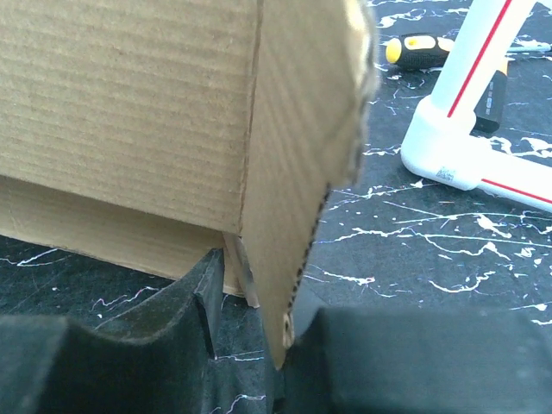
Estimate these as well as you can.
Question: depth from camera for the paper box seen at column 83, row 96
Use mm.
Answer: It's roughly 103 mm from the lens.

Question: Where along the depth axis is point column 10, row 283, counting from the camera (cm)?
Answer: Maybe 18.1 cm.

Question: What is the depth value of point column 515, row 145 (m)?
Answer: The camera is 0.292 m from point column 515, row 145.

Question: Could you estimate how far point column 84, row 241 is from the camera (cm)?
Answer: 19.4 cm, roughly.

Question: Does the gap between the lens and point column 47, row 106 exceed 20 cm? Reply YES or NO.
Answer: NO.

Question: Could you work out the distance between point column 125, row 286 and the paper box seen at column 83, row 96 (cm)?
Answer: I get 11.2 cm.

